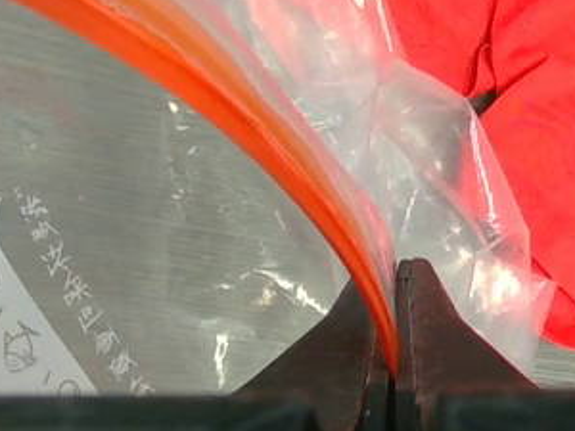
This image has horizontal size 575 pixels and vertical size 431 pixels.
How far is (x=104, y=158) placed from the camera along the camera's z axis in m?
0.261

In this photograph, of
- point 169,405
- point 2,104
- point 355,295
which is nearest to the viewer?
point 169,405

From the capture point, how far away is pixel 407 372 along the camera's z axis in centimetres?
8.8

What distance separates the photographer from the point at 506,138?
28.2 centimetres

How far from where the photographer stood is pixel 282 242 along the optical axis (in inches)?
10.89

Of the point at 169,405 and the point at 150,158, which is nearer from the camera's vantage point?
the point at 169,405

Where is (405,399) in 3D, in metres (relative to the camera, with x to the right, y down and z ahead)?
(0.013, 0.020, 0.080)

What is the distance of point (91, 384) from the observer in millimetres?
263

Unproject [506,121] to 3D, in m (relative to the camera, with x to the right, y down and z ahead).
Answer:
(0.085, -0.036, 0.282)

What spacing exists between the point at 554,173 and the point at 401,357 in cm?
21.6

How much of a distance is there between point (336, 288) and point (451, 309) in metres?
0.171

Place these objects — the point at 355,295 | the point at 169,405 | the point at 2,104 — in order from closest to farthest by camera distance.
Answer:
the point at 169,405 → the point at 355,295 → the point at 2,104

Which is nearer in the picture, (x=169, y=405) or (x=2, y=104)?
(x=169, y=405)

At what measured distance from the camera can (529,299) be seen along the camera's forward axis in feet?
0.854

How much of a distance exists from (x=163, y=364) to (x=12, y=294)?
2.11 inches

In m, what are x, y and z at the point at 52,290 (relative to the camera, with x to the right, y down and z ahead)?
(-0.074, 0.024, 0.258)

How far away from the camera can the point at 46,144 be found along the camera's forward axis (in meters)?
0.256

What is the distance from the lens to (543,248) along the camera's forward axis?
0.935 ft

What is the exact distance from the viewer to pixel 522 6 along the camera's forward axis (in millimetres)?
288

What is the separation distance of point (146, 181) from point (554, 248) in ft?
0.511

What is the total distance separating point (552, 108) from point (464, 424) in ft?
0.897
